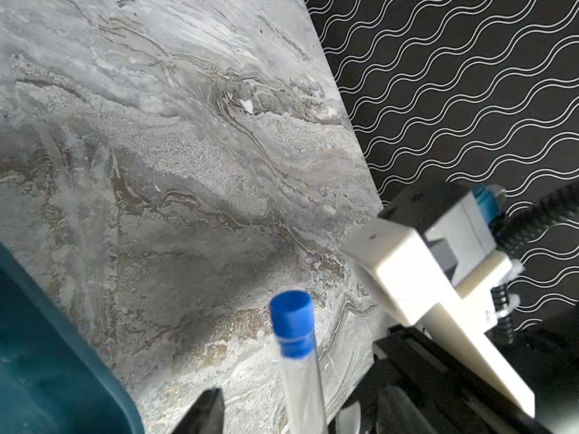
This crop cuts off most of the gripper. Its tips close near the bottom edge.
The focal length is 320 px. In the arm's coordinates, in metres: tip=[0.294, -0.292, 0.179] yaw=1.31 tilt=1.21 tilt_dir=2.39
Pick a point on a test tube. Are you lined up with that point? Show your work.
Test tube: pixel (291, 304)
Where the gripper would land if lowered straight down: (142, 413)
Offset right in the image: about 0.002 m
Offset up in the image: about 0.033 m
Image right, in the arm's axes = (cos(yaw), sin(yaw)) = (cos(1.31), sin(1.31)) = (0.258, 0.966)
Image up, in the arm's axes = (-sin(yaw), cos(yaw)) = (-0.966, 0.258)
Move = offset right * image right + offset up * image up = 0.002 * (0.258, 0.966) + 0.033 * (-0.966, 0.258) = (-0.031, 0.010) m
Target = tip + move = (0.294, -0.292) + (-0.031, 0.010) = (0.263, -0.282) m
Length of the move = sqrt((-0.031)^2 + 0.010^2) = 0.033 m
Lined up (within 0.02 m)? 0.033 >= 0.02, so no
